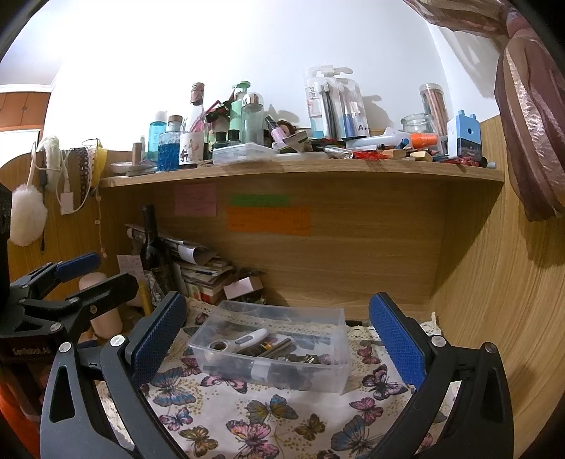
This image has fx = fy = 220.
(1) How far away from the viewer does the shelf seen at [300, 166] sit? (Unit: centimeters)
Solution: The range from the camera to the shelf seen at [300, 166] is 24.9cm.
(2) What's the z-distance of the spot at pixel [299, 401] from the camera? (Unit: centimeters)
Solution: The z-distance from the camera to the spot at pixel [299, 401] is 26.3cm.
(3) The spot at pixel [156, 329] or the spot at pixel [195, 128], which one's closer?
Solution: In the comparison between the spot at pixel [195, 128] and the spot at pixel [156, 329], the closer to the camera is the spot at pixel [156, 329].
